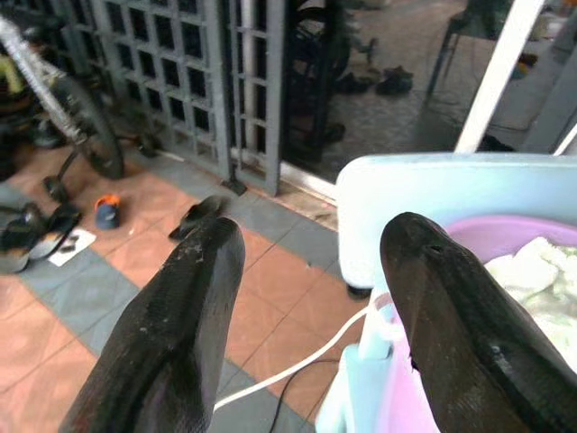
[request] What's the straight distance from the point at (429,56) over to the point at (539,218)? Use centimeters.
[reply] around 70.5 cm
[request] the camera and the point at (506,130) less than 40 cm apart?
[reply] no
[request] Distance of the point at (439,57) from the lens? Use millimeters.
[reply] around 943 mm
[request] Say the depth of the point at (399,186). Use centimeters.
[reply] around 39.0 cm
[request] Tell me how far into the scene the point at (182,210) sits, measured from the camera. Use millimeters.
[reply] around 1240 mm
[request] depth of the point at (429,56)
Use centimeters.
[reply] around 95.4 cm
